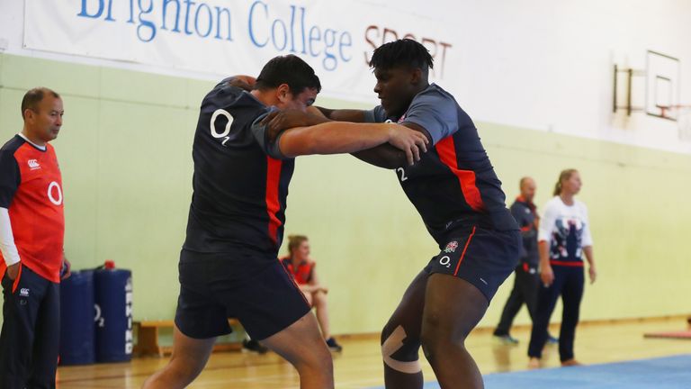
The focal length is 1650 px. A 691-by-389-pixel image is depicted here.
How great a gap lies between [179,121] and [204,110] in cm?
1114

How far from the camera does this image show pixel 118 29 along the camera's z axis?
17371mm

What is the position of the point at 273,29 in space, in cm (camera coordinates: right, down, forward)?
(-86, -198, 1976)

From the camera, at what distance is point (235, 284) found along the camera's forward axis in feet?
23.0

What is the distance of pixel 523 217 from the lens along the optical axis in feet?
67.9

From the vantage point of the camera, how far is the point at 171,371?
737 cm

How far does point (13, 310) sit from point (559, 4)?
18.4 meters

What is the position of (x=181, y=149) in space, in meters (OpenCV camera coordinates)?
(-1.84, -0.50, 18.49)

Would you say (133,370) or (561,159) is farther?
(561,159)

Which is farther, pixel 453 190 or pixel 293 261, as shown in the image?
pixel 293 261

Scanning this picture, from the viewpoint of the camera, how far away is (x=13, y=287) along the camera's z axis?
1013 cm

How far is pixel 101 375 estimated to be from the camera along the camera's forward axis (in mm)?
14749

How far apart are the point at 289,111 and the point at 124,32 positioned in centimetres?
1096

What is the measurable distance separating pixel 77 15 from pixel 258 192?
1019 cm

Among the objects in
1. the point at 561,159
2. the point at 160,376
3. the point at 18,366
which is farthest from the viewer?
the point at 561,159

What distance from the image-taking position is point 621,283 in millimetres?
29053

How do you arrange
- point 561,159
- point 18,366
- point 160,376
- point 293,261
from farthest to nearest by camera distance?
point 561,159 > point 293,261 > point 18,366 > point 160,376

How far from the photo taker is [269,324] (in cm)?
696

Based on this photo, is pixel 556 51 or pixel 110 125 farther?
pixel 556 51

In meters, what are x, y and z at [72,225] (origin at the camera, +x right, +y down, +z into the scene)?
(-2.80, 0.32, 16.90)

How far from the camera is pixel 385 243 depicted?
22.2 meters

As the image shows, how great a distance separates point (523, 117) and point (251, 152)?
1892 centimetres

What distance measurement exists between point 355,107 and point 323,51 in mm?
868
